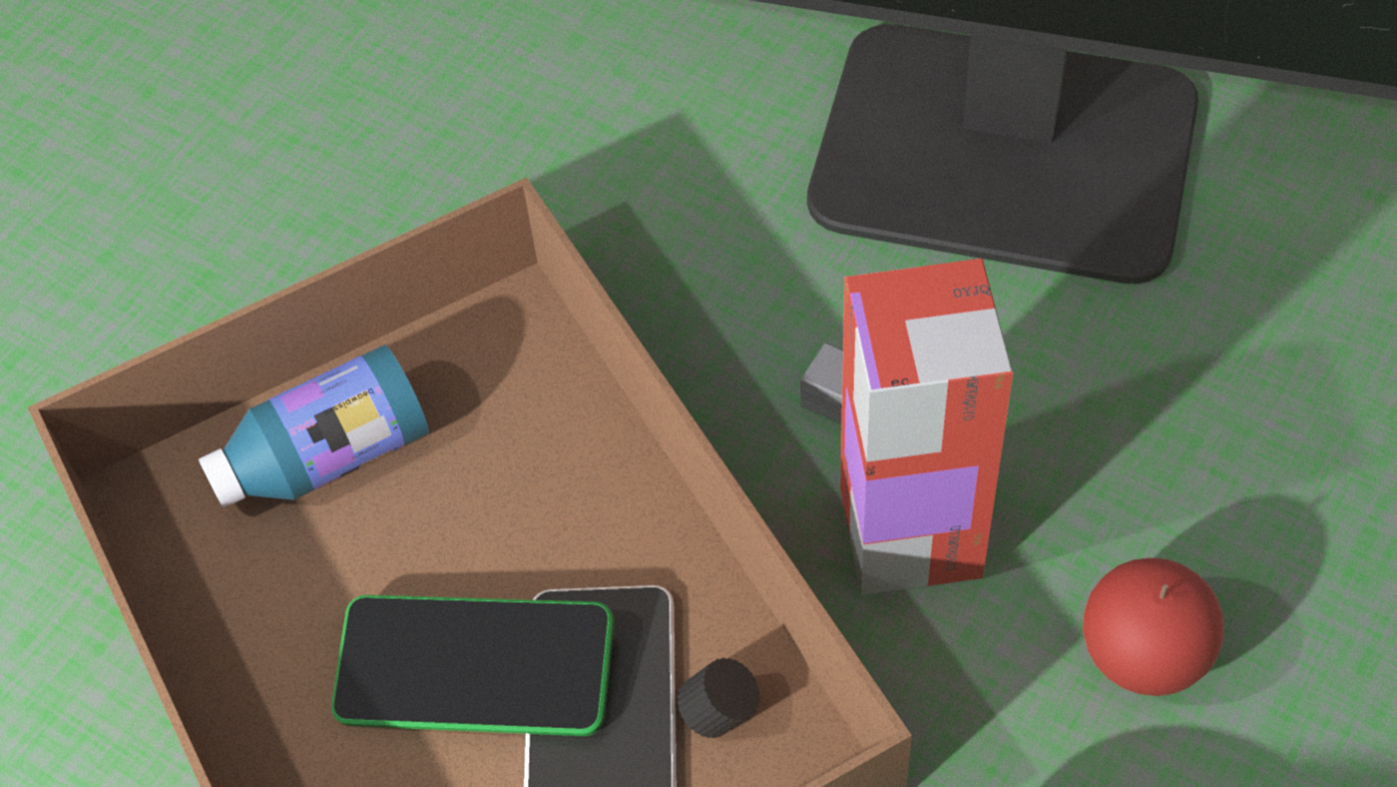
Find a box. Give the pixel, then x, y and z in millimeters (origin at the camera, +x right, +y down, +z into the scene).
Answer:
(921, 422), at (104, 14, 919)

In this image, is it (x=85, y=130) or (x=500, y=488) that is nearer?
(x=500, y=488)

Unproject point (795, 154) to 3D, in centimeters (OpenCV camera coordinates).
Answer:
(6.0, -14.8, 122.6)

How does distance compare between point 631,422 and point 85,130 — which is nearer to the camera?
point 631,422

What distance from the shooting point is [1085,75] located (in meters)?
1.238

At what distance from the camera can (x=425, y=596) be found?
1.039 metres

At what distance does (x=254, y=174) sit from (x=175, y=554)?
273 millimetres

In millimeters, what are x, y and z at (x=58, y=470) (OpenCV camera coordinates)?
(-334, 40, 1033)

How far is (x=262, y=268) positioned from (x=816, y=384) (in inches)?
13.83

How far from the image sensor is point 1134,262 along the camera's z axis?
45.49 inches

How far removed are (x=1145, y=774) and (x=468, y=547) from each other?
1.231 feet

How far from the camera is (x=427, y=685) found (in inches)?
40.04

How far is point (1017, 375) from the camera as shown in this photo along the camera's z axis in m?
1.128

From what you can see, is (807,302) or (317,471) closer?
(317,471)

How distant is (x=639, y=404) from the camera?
1.112 meters

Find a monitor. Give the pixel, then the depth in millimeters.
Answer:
(1044, 144), 1208 millimeters

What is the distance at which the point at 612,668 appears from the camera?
1025 mm

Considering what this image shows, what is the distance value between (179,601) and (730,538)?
0.300 m

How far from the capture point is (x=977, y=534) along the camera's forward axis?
1015 mm
